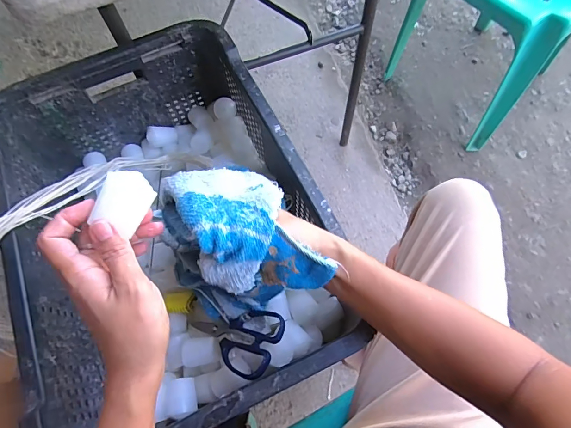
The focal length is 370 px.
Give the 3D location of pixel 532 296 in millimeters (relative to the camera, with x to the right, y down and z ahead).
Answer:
(650, 216, 964)

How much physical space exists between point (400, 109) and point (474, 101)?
24.2cm

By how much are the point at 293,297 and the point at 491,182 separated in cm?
86.7

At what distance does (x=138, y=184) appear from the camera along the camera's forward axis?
11.48 inches

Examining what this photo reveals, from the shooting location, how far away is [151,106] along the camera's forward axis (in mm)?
641

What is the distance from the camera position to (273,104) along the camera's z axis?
1231 millimetres

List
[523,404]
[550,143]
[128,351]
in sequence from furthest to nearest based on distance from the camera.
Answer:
[550,143], [523,404], [128,351]

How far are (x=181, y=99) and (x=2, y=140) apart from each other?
27.7cm

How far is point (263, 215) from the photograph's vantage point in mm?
309

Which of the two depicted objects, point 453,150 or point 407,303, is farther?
point 453,150

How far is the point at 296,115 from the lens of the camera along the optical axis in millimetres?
1213

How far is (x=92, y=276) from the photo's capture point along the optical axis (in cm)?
25.8

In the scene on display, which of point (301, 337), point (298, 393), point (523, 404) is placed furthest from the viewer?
point (298, 393)

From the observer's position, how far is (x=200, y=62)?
0.613m

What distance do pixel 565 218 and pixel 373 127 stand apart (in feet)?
1.983

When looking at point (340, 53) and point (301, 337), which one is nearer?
point (301, 337)

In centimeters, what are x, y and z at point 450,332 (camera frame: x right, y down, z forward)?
(13.9, 10.0, 30.9)

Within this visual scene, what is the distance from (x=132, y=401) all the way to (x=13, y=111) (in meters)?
0.489

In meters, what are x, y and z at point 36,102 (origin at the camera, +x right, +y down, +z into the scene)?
(-0.370, -0.165, 0.546)

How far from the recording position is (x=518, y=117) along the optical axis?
3.812ft

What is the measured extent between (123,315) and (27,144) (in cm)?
46.1

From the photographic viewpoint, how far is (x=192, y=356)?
0.496 m

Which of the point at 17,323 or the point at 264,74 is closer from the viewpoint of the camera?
the point at 17,323
